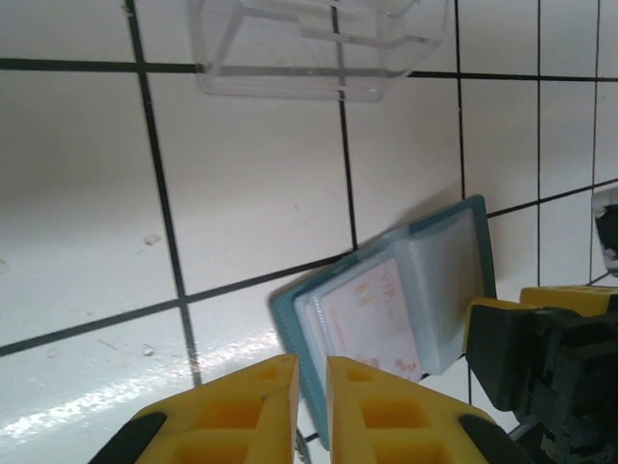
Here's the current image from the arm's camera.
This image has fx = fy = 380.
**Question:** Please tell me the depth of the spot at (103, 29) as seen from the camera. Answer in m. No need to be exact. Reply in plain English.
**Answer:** The depth of the spot at (103, 29) is 0.15 m.

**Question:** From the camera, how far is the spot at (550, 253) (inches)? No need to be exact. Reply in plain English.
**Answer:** The spot at (550, 253) is at a depth of 13 in.

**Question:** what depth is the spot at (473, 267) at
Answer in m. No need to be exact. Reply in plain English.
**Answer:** The distance between the lens and the spot at (473, 267) is 0.27 m.

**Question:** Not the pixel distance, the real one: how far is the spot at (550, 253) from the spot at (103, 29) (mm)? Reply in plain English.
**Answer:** The actual distance between the spot at (550, 253) and the spot at (103, 29) is close to 370 mm.

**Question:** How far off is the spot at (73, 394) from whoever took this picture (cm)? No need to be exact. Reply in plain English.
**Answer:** The spot at (73, 394) appears at a camera distance of 15 cm.

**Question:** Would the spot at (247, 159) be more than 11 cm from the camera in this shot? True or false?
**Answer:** true

